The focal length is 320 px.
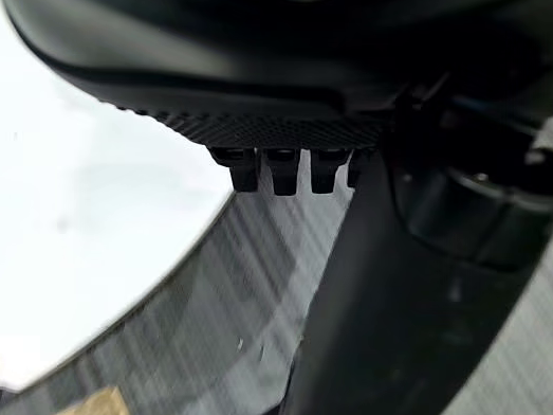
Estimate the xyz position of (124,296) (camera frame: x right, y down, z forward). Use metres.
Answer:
(-0.109, 0.065, 0.240)

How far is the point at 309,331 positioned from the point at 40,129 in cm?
30.6

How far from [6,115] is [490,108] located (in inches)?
13.85

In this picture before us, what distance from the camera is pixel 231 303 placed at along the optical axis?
1.977ft

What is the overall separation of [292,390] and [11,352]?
0.763 feet

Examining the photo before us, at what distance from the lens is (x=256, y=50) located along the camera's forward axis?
0.050 metres

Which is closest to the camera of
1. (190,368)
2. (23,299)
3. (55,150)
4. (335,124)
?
(335,124)

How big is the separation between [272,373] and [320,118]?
59.1 cm

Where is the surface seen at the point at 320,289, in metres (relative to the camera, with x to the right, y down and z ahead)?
(0.010, 0.019, 0.072)

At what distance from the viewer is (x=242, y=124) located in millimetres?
74

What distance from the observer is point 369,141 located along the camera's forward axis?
71 millimetres

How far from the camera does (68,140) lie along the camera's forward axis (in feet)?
0.935

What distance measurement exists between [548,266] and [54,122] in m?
0.941

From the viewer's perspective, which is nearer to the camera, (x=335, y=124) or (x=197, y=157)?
(x=335, y=124)

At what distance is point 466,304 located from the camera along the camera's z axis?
0.142ft

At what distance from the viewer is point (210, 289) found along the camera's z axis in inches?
23.98

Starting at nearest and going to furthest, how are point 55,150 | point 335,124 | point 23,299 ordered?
1. point 335,124
2. point 23,299
3. point 55,150

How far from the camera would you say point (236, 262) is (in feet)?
2.083

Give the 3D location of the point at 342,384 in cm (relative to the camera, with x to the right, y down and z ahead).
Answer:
(1.4, 3.8, 6.4)

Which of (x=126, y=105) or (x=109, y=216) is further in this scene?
(x=109, y=216)

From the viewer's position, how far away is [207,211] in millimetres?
271
